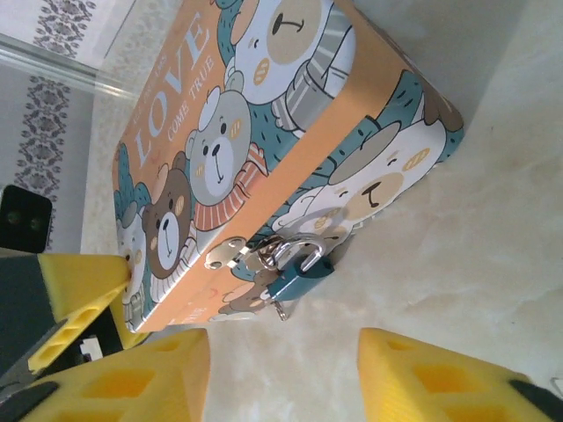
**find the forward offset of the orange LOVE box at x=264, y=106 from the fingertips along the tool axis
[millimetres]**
43 mm.

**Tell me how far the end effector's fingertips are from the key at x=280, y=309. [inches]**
4.2 in.

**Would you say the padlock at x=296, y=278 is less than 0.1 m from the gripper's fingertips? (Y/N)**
Y.

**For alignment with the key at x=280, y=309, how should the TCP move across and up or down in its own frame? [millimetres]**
1 mm to the left / 62 mm down.

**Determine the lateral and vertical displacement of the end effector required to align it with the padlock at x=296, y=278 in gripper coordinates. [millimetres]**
7 mm to the right / 23 mm down.

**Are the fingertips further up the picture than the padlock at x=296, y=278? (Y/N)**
N.

